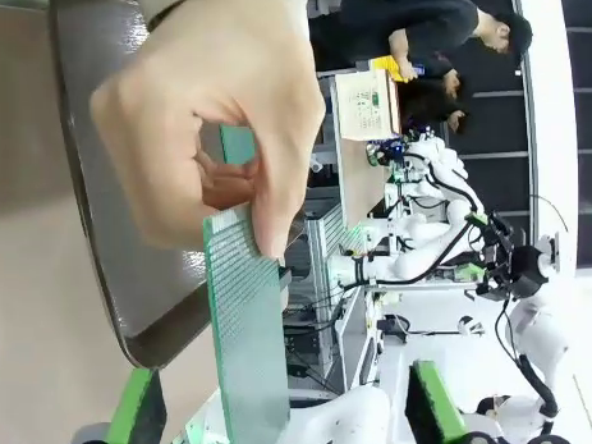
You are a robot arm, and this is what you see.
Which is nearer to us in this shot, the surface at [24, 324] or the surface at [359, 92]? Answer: surface at [24, 324]
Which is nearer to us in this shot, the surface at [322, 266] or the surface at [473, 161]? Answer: surface at [322, 266]
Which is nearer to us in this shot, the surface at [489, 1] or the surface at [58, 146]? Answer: surface at [58, 146]
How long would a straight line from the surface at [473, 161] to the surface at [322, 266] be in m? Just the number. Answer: 3.95
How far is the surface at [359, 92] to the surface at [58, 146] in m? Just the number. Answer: 1.40
